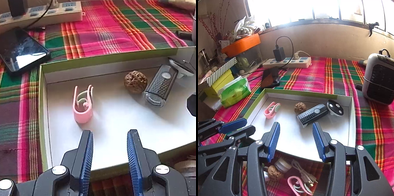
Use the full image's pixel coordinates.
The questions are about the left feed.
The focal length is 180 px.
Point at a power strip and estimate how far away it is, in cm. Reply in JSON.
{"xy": [34, 17], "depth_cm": 35.6}
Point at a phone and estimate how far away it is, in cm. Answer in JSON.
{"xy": [21, 50], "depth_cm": 28.7}
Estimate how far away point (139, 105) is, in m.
0.223
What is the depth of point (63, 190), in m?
0.070
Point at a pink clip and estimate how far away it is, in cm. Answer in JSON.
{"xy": [82, 106], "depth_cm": 20.8}
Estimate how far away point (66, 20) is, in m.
0.378
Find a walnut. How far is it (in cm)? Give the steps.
Pixel: (135, 80)
Opposite edges: (123, 82), (147, 82)
Span in the image = 147 - 123 = 24 px
Physical span ≈ 3.1 cm
Depth = focal length · physical span / span in the image = 180 · 3.1 / 24 = 23.2 cm
